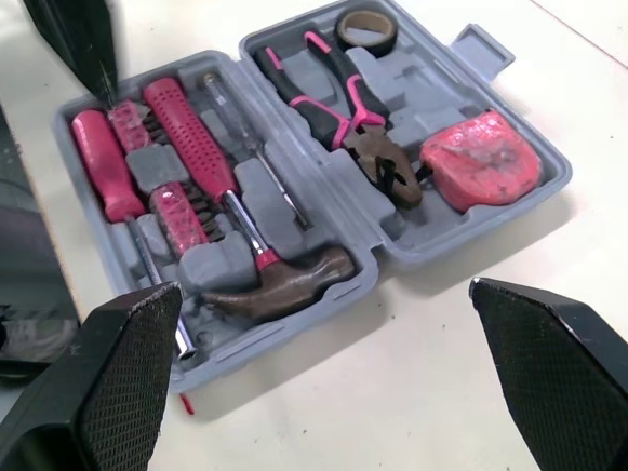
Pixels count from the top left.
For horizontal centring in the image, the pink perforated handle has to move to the right.
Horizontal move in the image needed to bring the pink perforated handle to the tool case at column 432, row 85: right.
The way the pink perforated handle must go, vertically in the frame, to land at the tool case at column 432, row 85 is up.
